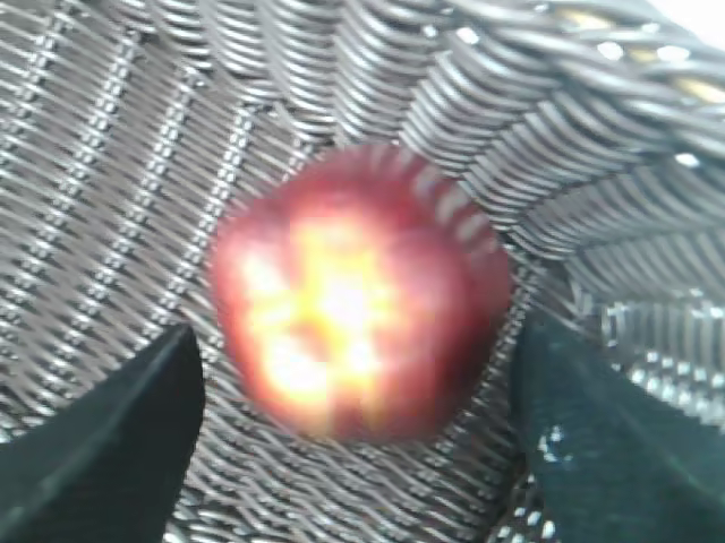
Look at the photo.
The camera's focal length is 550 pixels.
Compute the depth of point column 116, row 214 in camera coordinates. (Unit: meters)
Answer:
0.190 meters.
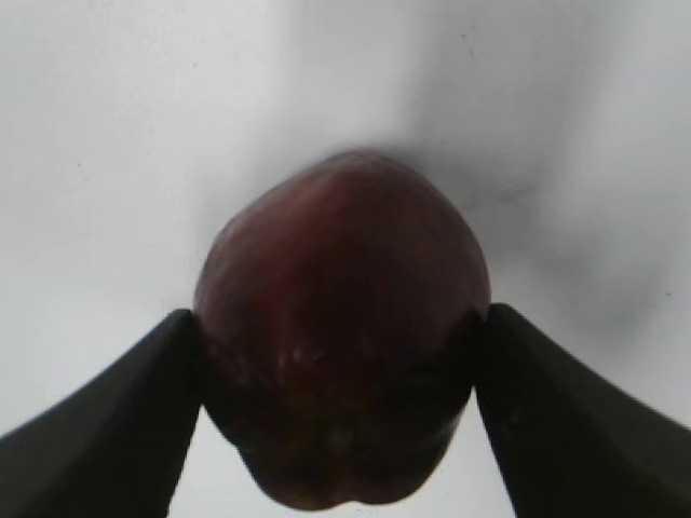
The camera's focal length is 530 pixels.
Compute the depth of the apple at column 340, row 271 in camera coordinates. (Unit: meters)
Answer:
0.098 meters.
